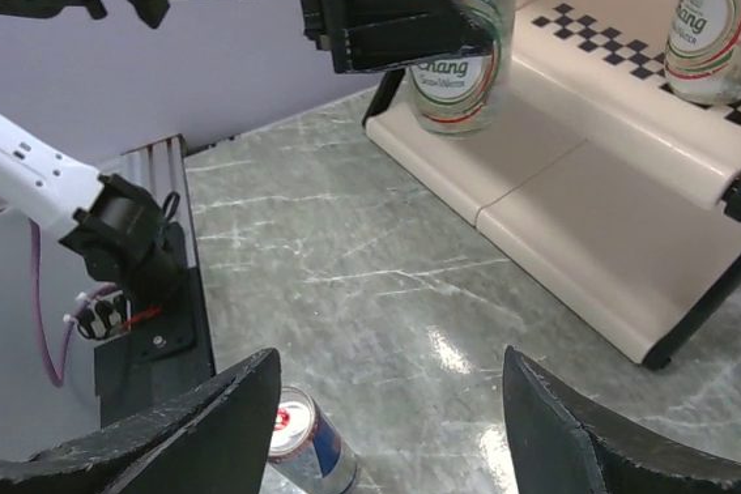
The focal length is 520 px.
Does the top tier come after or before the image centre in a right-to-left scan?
before
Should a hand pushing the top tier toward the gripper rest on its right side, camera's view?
yes
